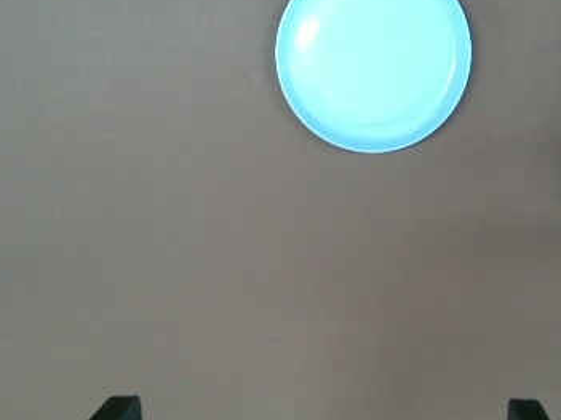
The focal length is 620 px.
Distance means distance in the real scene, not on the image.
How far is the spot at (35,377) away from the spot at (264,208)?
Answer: They're about 33.0 cm apart.
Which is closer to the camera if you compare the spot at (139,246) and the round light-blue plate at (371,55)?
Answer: The round light-blue plate at (371,55) is in front.
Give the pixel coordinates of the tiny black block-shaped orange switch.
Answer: This photo doesn't show any tiny black block-shaped orange switch.
